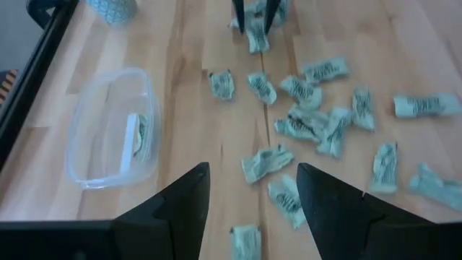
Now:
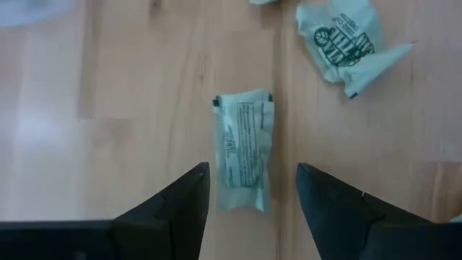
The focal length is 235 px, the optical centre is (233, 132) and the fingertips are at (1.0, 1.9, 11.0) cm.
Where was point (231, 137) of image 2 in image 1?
[240, 250]
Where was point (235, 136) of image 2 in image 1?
[242, 250]
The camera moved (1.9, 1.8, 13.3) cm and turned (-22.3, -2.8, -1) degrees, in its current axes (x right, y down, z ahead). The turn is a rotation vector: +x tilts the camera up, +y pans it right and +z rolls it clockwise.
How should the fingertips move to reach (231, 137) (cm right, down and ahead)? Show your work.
Same point in image 1: (240, 250)
Lens distortion: small, but the point shifts too little to triangulate reliably
Depth ≈ 11.5 cm
Right of the camera = (x − centre x) × depth ÷ focal length = (231 − 233) × 11.5 ÷ 235 = -0.1 cm
Down from the camera = (y − centre y) × depth ÷ focal length = (137 − 132) × 11.5 ÷ 235 = 0.2 cm
From the fingertips = (right, down, depth) − fingertips = (-0.1, 0.2, 11.5) − (1.0, 1.9, 11.0) = (-1.1, -1.7, 0.5) cm
Would the fingertips close on that exact spot? maybe
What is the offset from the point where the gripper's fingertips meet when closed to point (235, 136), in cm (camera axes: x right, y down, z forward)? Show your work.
Same point in image 1: (242, 250)
Lens distortion: small, but the point shifts too little to triangulate reliably
Depth ≈ 11.4 cm
Right of the camera = (x − centre x) × depth ÷ focal length = (235 − 233) × 11.4 ÷ 235 = 0.1 cm
Down from the camera = (y − centre y) × depth ÷ focal length = (136 − 132) × 11.4 ÷ 235 = 0.2 cm
From the fingertips = (right, down, depth) − fingertips = (0.1, 0.2, 11.4) − (1.0, 1.9, 11.0) = (-0.9, -1.7, 0.4) cm
Would the fingertips close on that exact spot? maybe
